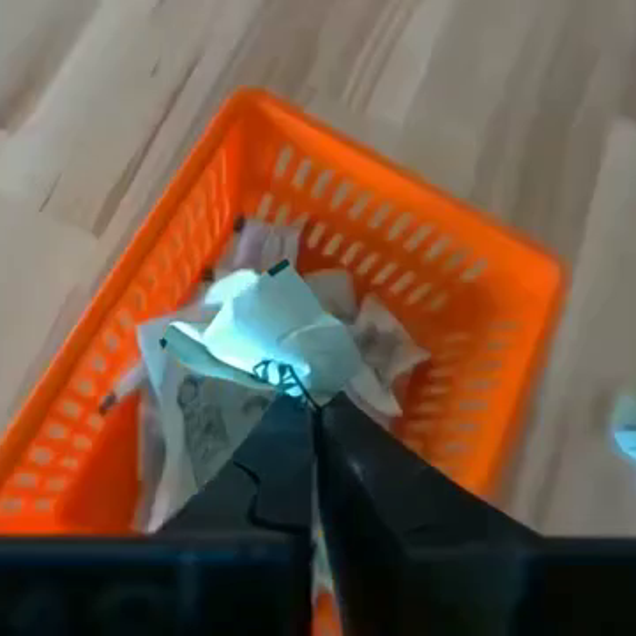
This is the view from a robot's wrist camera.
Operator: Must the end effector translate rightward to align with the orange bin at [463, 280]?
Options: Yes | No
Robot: Yes
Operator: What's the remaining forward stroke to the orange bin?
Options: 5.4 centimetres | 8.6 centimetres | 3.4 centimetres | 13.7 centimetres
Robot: 8.6 centimetres
